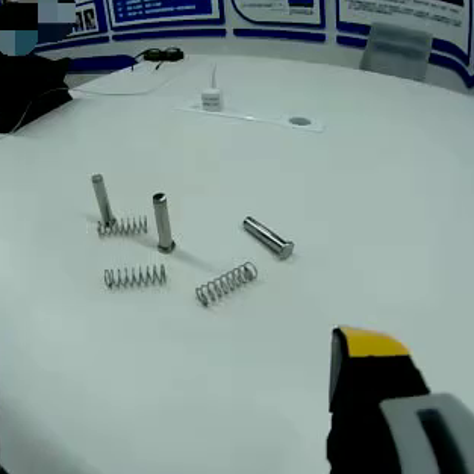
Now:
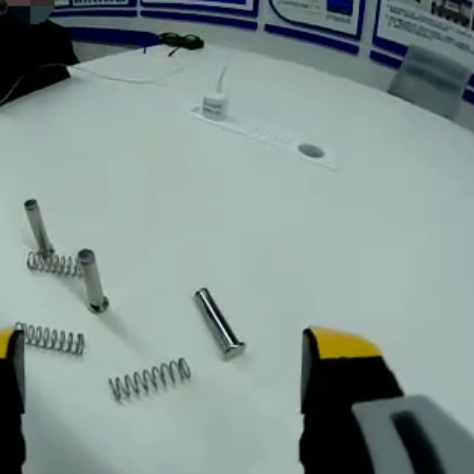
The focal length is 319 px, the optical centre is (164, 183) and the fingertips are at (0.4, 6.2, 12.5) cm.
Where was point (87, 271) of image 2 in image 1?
[160, 214]
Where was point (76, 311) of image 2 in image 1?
[150, 254]
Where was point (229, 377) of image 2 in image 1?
[286, 273]
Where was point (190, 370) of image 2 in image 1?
[255, 270]
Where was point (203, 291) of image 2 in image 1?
[248, 219]
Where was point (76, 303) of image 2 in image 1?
[147, 250]
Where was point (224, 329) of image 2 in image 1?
[273, 237]
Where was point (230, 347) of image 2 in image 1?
[282, 248]
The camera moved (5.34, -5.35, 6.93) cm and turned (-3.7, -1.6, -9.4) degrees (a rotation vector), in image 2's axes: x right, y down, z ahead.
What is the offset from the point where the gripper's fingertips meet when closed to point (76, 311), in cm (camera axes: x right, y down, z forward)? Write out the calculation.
In image 1: (150, 254)
Lens distortion: too large to triangulate
Depth by eye: about 22.5 cm
Right of the camera: about -6.8 cm
Down from the camera: about 9.8 cm
Offset = (right, down, depth) - fingertips = (-6.8, 9.8, 22.5) - (0.4, 6.2, 12.5) = (-7.2, 3.6, 10.0) cm
Between the fingers? no
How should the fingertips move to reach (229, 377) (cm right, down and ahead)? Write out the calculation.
In image 1: (286, 273)
Lens distortion: too large to triangulate
Depth by eye: about 18.0 cm
Right of the camera: about 4.3 cm
Down from the camera: about 12.9 cm
Offset = (right, down, depth) - fingertips = (4.3, 12.9, 18.0) - (0.4, 6.2, 12.5) = (3.9, 6.7, 5.5) cm
Between the fingers? no
